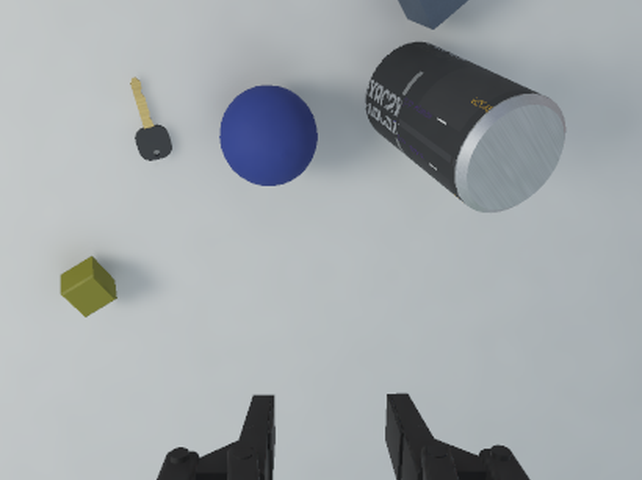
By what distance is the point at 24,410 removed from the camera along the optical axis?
0.414m

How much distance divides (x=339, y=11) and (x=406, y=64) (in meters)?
0.052

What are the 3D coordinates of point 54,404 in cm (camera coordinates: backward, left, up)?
(-42.1, 21.3, -13.1)

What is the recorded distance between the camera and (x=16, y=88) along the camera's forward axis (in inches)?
12.05

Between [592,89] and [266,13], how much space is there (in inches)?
10.70

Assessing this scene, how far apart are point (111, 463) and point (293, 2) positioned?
40.8 cm

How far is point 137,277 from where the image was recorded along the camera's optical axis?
0.392m

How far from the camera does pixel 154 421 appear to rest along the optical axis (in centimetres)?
46.9

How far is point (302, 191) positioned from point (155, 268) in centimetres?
12.0

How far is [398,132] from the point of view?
346 millimetres

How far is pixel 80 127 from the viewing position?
1.077 feet

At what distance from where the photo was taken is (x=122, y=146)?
1.124ft

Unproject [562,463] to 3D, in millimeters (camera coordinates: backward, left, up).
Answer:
(-795, -352, -327)

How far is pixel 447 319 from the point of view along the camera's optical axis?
1.761ft
